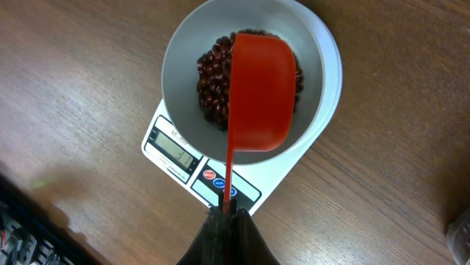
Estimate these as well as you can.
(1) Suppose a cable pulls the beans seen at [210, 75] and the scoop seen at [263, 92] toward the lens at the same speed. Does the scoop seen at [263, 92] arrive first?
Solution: yes
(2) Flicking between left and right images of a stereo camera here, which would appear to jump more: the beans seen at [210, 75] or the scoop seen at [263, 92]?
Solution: the scoop
